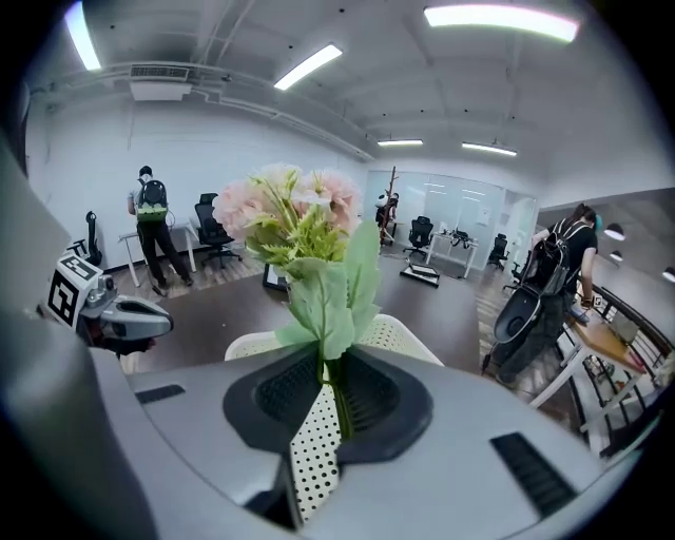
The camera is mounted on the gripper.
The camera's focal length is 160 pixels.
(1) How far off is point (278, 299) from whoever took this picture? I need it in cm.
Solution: Around 50.9 cm.
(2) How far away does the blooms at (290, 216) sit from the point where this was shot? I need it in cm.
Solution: 9.8 cm or so.
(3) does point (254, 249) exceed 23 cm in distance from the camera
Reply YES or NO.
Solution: NO
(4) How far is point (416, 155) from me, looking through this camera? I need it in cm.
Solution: 399.1 cm, roughly.
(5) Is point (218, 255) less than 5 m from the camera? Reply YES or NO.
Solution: YES
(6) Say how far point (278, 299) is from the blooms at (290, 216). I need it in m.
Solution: The distance is about 0.461 m.
